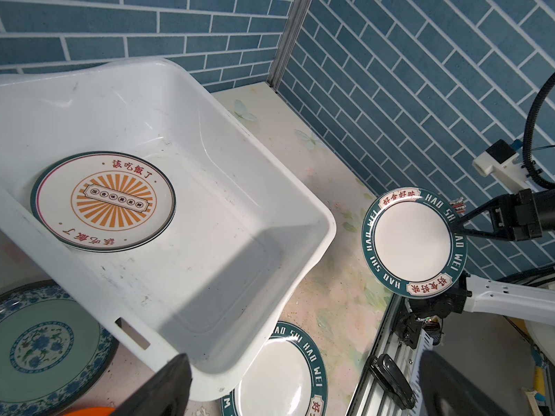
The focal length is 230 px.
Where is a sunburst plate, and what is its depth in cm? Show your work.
Pixel: (103, 199)
Edges: (103, 152), (103, 251)
Size in pixels = 251 − 152 = 99 px
Physical size ≈ 16.2 cm
Depth = focal length × physical size / size in pixels = 230 × 16.2 / 99 = 37.6 cm
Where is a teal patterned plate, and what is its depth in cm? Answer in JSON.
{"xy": [34, 346], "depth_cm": 28.3}
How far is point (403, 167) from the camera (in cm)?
75.8
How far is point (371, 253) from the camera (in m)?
0.392
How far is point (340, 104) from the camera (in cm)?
77.2
